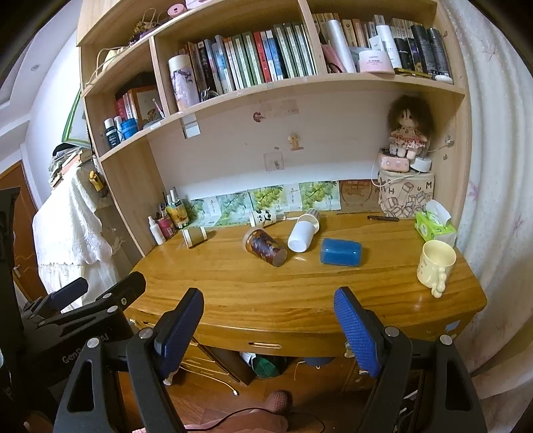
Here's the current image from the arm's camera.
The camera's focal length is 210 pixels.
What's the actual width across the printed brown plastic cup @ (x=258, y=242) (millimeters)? 63 mm
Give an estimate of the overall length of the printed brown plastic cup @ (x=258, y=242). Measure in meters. 0.132 m
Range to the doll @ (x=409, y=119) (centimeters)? 45.0 cm
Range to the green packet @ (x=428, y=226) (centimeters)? 44.7 cm
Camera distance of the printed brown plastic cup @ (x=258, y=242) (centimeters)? 55.3 cm
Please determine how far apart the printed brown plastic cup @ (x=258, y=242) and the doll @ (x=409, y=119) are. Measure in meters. 0.605 m
